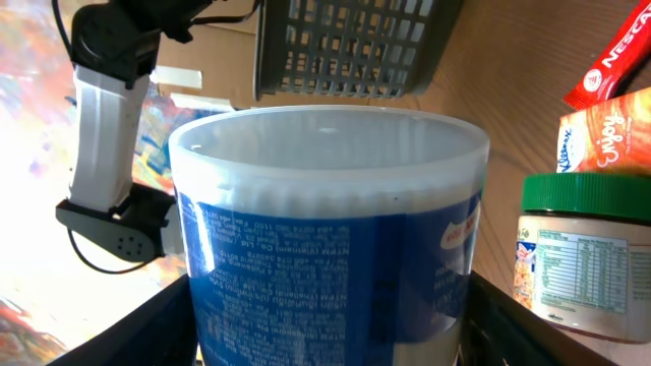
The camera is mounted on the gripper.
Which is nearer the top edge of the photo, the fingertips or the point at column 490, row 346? the fingertips
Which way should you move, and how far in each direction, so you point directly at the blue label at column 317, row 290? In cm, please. 0.0 cm left; 2.6 cm up
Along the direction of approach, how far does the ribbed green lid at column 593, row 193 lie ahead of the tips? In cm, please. approx. 8.3 cm
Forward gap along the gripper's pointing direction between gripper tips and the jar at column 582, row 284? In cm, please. approx. 6.0 cm
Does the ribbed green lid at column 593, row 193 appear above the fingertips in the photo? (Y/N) Y
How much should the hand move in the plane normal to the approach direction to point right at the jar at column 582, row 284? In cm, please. 13.3 cm right; 4.6 cm down
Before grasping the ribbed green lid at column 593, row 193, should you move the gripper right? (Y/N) Y
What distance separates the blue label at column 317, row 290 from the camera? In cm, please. approx. 6.3 cm
